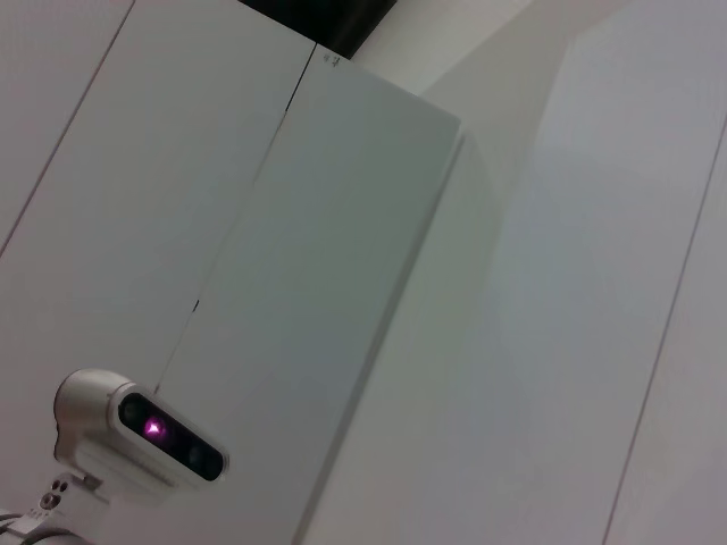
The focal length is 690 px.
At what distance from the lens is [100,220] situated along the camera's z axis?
1.154 meters

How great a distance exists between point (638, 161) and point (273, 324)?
0.680 meters

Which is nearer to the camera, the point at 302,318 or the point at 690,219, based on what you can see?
the point at 690,219

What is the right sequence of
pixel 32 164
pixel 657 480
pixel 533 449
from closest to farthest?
pixel 657 480 → pixel 533 449 → pixel 32 164

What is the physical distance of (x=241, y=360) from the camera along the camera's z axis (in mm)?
1201

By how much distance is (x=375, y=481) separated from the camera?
106.3cm

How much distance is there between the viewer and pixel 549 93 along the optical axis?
1.026m

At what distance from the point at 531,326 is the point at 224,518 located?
65.6 cm

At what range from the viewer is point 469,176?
1.191 m

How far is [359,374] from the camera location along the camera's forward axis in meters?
1.251

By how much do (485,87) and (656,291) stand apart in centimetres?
68.0

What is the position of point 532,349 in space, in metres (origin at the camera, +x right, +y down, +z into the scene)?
(0.195, 0.090, 0.834)

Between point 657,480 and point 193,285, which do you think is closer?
point 657,480

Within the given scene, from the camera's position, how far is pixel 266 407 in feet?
3.964

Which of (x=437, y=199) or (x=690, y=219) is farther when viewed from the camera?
(x=437, y=199)

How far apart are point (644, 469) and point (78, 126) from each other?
3.263 ft

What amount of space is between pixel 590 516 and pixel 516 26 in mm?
889

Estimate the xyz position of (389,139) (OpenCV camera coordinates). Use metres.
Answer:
(0.033, -0.253, 1.278)

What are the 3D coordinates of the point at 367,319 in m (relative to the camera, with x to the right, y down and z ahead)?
(-0.007, 0.082, 1.259)

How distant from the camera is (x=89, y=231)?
45.25 inches

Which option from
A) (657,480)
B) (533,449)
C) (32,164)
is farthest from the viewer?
(32,164)

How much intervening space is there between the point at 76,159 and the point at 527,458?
859 millimetres

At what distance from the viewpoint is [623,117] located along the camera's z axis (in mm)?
836
